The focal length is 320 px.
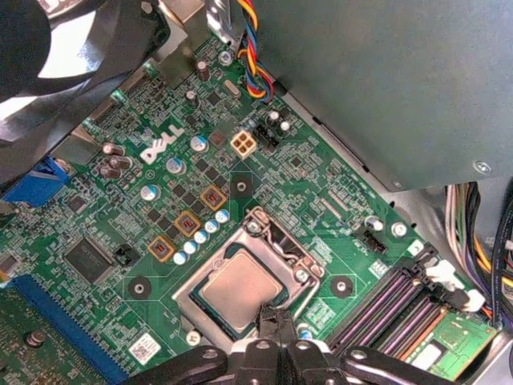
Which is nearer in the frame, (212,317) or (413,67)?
(413,67)

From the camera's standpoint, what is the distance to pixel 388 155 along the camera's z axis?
0.503 feet

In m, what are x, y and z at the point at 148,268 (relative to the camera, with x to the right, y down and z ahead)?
(-0.058, 0.038, 0.168)

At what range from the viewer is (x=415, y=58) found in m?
0.094

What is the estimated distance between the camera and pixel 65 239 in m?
0.166

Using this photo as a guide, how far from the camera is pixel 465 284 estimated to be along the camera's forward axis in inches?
6.74

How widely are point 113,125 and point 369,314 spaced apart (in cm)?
17.1

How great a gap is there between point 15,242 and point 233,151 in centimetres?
12.5

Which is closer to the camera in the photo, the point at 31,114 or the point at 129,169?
the point at 31,114

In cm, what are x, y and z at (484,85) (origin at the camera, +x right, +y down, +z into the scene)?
(6.0, -3.0, 8.3)

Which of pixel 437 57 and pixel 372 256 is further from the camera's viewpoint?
pixel 372 256

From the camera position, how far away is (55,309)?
16.1cm

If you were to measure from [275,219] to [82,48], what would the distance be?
115 millimetres

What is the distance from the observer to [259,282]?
163mm

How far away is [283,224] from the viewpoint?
172 millimetres

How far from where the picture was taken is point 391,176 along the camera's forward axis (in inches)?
6.60

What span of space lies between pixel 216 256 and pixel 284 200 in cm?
4.7

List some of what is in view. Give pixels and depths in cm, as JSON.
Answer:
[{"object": "socket bracket", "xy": [250, 281], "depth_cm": 16.3}]
